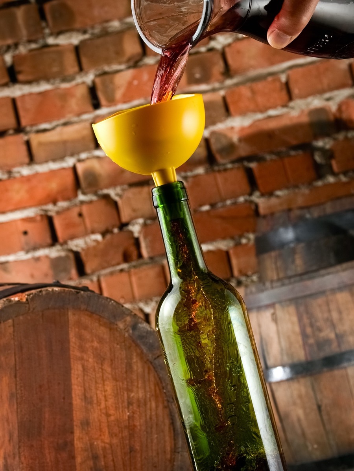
the yellow funnel_width - 0.097 m
estimated width of the stream of red wine - 0.026 m
the bottle neck seen at (177, 231) major axis length - 0.093 m
width (the bottle neck seen at (177, 231)) - 0.031 m
est. length of the bottle shoulder - 0.076 m
the red brick seen at (271, 134) span - 0.211 m
